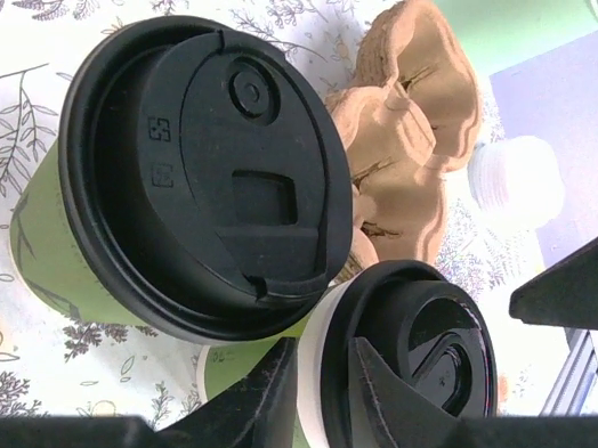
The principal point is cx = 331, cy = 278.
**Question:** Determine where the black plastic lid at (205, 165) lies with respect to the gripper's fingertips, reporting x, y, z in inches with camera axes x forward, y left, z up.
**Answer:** [-1.3, 1.1, 1.8]

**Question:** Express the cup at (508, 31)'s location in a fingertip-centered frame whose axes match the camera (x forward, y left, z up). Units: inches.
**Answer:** [10.6, -6.1, 9.1]

